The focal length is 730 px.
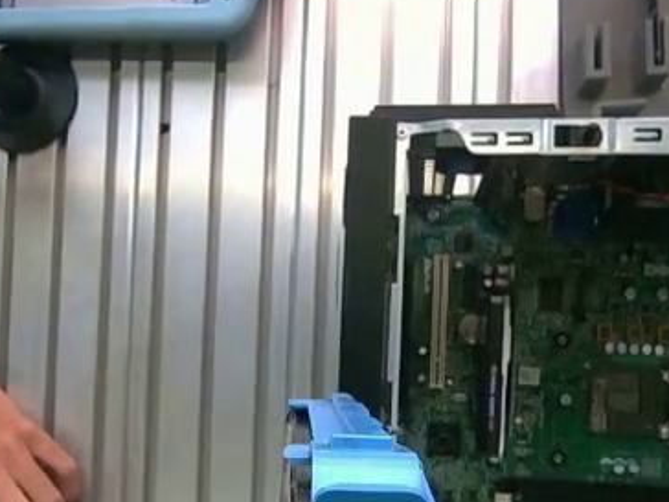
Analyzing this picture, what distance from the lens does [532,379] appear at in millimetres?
464

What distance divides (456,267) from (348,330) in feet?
0.56

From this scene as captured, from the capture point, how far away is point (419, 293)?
1.564 ft

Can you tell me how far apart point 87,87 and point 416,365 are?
1.049 ft

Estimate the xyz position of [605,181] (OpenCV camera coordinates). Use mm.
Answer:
(134, -34, 371)

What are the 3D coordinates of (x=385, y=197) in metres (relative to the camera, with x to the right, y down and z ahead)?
(0.022, -0.023, 0.333)

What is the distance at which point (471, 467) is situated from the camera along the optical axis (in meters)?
0.46

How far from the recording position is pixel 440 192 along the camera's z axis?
0.47 meters

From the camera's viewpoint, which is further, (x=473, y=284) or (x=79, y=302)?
(x=79, y=302)

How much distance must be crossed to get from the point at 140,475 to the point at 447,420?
22.3 cm

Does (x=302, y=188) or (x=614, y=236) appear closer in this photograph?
(x=614, y=236)

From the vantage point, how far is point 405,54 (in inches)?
20.76

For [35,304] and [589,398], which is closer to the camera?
[589,398]

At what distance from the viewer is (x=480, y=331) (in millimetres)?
467

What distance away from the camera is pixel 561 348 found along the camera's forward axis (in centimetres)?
46.5

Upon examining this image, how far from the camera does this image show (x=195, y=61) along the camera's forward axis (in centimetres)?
54.6

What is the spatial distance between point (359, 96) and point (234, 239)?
0.437 feet

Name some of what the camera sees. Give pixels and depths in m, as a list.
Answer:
- slatted table (173, 251): 0.527 m
